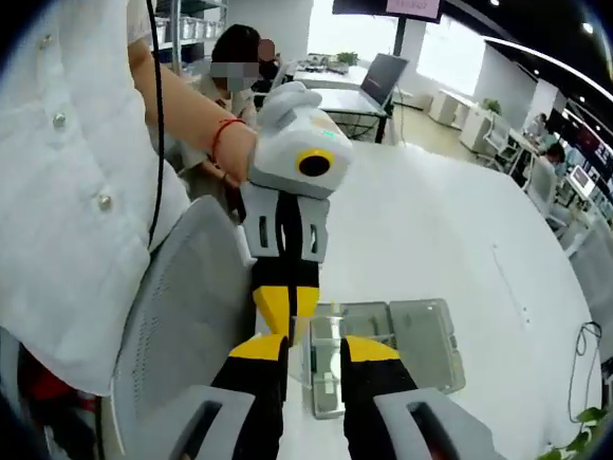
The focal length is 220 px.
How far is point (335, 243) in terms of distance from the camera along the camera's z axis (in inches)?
16.83

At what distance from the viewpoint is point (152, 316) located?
19.3cm

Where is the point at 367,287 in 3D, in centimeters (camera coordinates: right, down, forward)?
(10.4, 9.8, 36.5)

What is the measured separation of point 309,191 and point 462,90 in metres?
5.58

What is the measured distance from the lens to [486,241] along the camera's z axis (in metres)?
0.46

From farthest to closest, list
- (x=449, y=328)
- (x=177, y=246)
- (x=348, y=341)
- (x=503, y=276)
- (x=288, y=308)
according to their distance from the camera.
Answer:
(x=503, y=276) → (x=449, y=328) → (x=177, y=246) → (x=288, y=308) → (x=348, y=341)

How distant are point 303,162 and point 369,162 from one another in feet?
1.86

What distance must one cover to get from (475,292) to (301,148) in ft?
1.47

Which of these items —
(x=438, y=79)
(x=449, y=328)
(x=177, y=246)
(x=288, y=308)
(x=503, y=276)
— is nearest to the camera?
(x=288, y=308)

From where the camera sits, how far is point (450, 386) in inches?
8.53

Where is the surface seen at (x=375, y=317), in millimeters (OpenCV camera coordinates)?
(106, 135, 315)

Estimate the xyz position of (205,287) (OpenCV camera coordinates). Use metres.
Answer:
(-0.139, 0.077, 0.278)

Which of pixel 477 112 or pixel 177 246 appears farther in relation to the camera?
pixel 477 112

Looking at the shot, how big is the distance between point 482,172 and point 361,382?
1.07 meters

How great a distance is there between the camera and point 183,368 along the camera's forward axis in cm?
20.2

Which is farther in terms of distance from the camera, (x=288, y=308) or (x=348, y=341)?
(x=288, y=308)

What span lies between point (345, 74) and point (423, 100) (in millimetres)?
2782

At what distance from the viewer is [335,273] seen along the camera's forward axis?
0.38 metres

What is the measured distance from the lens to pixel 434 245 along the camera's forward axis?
1.432 feet

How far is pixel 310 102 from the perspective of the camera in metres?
0.15

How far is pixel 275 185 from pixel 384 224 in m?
0.35

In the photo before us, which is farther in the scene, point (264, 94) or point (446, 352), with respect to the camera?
point (264, 94)

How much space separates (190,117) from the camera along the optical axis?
264 millimetres
